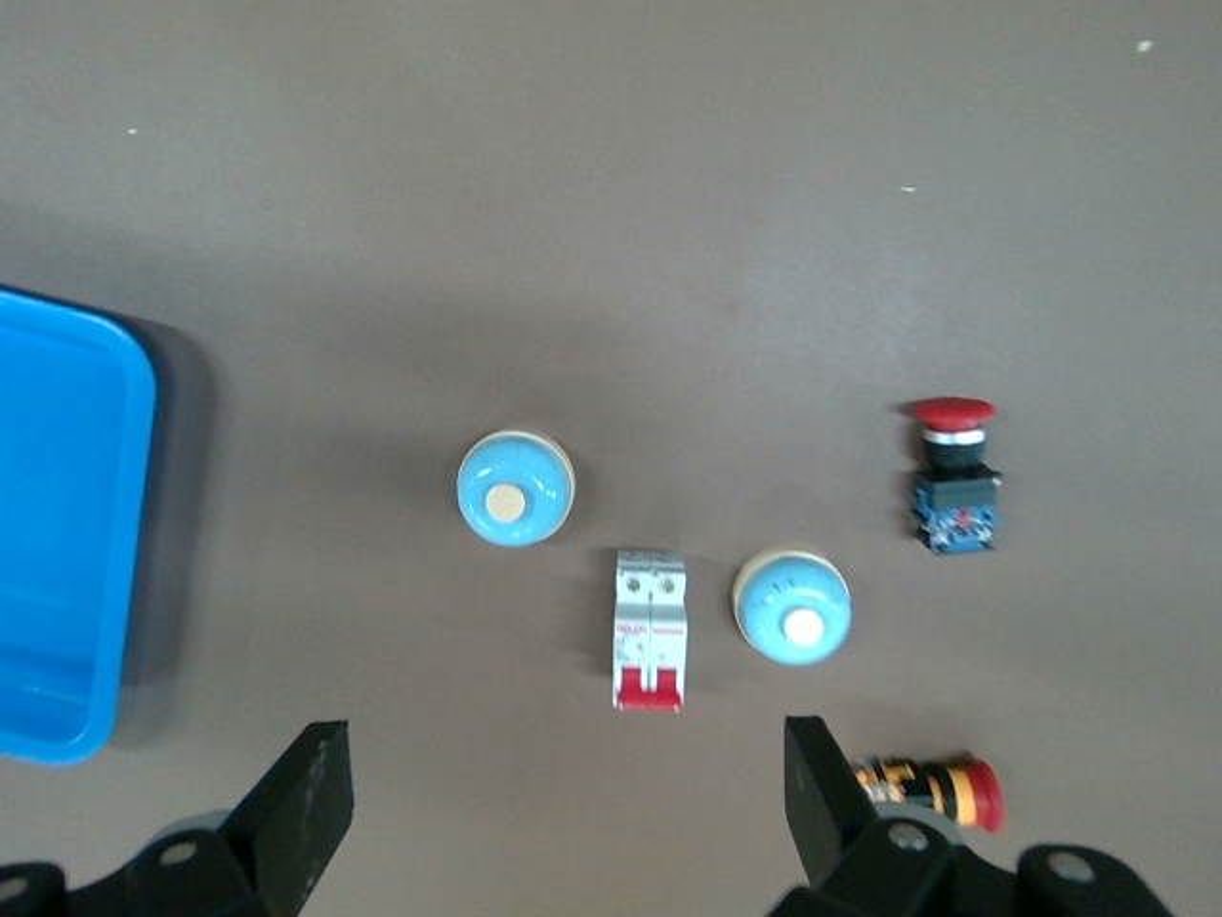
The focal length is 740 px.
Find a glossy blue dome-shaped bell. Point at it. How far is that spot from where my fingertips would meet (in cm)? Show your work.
Where the fingertips would meet: pixel (566, 730), depth ≈ 16.4 cm
Glossy blue dome-shaped bell: pixel (516, 476), depth ≈ 37.5 cm
Ahead = object depth - fingertip depth = 37.5 - 16.4 = 21.1 cm
Right of the fingertips ≈ -3.9 cm
Down from the fingertips ≈ -5.2 cm
Straight-line distance = √(ahead² + right² + down²) = √(21.1² + (-3.9)² + (-5.2)²) = 22.1 cm
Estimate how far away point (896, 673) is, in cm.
43.0
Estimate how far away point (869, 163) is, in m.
0.376
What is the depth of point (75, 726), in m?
0.428
